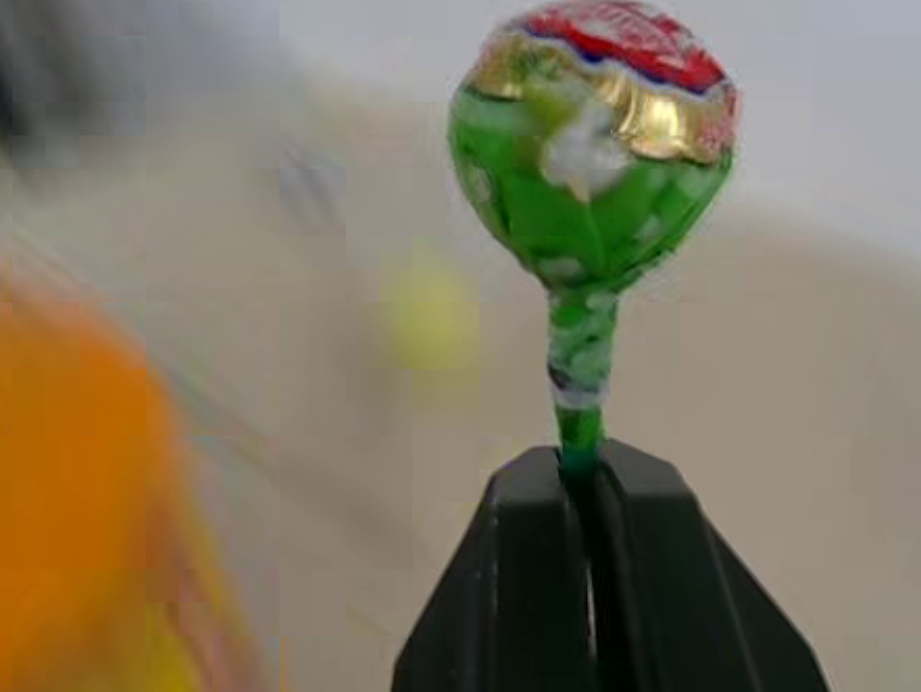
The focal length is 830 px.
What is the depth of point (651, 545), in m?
0.073
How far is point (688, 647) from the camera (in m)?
0.064
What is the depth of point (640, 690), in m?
0.063
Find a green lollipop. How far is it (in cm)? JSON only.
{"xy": [596, 142], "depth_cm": 7.7}
